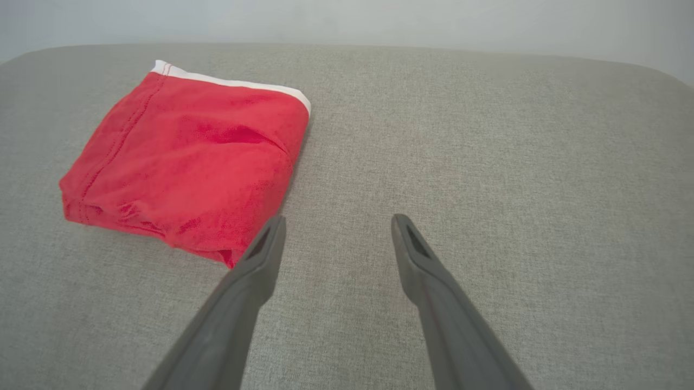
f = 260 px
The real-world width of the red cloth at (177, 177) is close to 15 cm.
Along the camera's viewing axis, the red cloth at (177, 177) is 18 cm out.
